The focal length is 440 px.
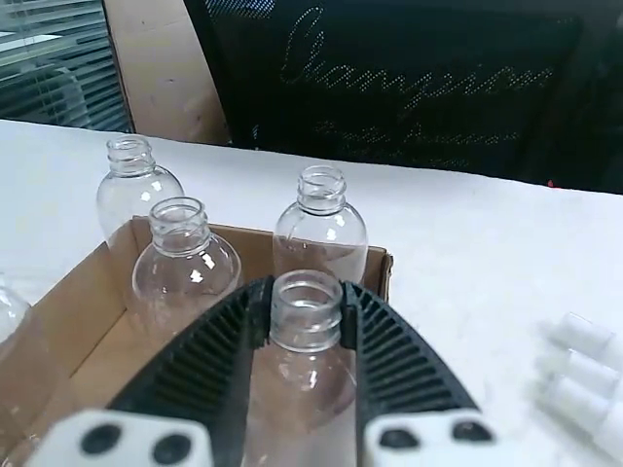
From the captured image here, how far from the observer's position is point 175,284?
0.15m

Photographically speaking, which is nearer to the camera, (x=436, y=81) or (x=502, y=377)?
(x=502, y=377)

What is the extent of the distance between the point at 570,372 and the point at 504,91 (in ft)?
1.13

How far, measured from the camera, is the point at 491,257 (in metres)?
0.32

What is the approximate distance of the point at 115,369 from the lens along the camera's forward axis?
229mm

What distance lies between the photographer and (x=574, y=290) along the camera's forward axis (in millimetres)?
290

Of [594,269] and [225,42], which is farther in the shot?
[225,42]

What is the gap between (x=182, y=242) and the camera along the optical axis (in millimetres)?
151

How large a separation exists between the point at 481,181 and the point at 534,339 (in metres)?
0.20

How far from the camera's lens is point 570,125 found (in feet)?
1.55

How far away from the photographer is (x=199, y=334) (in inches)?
4.13

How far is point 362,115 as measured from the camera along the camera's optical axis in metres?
0.53

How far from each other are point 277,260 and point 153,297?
51mm

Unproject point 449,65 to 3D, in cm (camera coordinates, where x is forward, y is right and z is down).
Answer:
(46.3, 13.7, -17.7)

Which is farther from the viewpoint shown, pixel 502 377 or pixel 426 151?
pixel 426 151

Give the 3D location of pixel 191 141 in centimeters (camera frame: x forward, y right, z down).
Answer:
(132.3, -38.6, -27.7)

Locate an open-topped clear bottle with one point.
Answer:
[297, 382]

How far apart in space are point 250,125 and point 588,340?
1.616 feet
